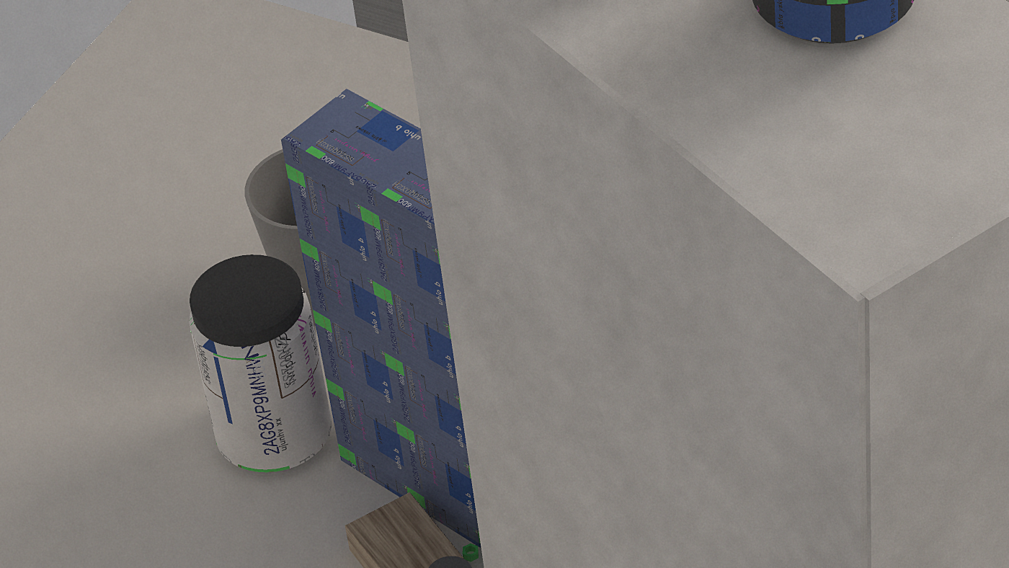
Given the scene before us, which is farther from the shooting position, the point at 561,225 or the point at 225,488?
the point at 225,488

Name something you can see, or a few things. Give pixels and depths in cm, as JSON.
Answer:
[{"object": "nut", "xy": [470, 548], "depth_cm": 191.9}]

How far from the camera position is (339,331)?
188.2 centimetres

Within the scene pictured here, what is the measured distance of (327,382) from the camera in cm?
193.2

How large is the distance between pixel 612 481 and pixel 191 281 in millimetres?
642

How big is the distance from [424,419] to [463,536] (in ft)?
0.32

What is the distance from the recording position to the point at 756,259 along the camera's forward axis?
1.29 m

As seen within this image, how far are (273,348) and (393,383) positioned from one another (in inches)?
3.32

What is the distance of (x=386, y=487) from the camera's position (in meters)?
1.96

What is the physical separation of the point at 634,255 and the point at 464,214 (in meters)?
0.17

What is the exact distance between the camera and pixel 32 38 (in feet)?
11.50

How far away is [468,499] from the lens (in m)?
1.89

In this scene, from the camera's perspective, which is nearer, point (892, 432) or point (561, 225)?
point (892, 432)

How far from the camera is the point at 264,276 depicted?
1.92m

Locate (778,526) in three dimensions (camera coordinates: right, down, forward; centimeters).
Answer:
(12.4, 11.0, 140.0)

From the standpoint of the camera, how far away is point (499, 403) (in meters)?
1.62

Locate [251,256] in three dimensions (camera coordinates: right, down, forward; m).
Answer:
(-0.159, -0.017, 1.937)

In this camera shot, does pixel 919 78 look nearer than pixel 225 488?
Yes
